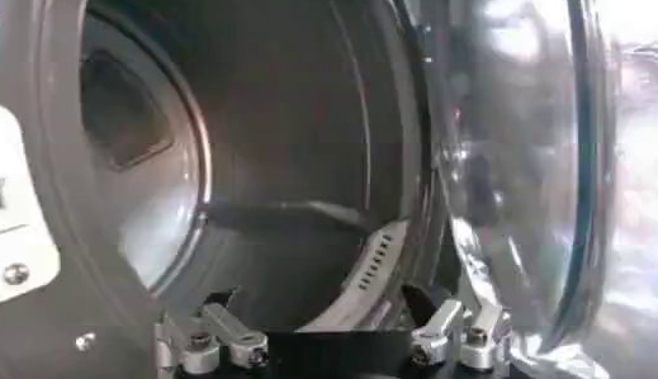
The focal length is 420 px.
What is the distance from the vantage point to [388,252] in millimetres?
499

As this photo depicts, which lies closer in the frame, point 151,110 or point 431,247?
point 431,247

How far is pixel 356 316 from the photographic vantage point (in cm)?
43.5

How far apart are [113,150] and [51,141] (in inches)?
29.33

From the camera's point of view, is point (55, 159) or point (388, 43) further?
point (388, 43)

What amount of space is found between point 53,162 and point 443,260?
40.6 centimetres

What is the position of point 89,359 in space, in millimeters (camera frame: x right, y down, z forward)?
(-117, 83, 195)

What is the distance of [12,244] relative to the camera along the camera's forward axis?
0.570 ft

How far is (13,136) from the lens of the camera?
7.02 inches

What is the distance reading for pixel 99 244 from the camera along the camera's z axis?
0.20m

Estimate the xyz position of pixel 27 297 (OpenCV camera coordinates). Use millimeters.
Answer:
(-134, 48, 177)

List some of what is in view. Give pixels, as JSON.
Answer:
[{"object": "dryer door", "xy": [536, 164]}, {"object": "drum", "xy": [245, 138]}]

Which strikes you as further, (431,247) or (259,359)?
(431,247)

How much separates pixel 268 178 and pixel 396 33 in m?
0.43

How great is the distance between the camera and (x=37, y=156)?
185 mm

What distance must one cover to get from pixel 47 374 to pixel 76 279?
4.3 centimetres

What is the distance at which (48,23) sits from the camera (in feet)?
0.63

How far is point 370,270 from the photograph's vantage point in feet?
1.59
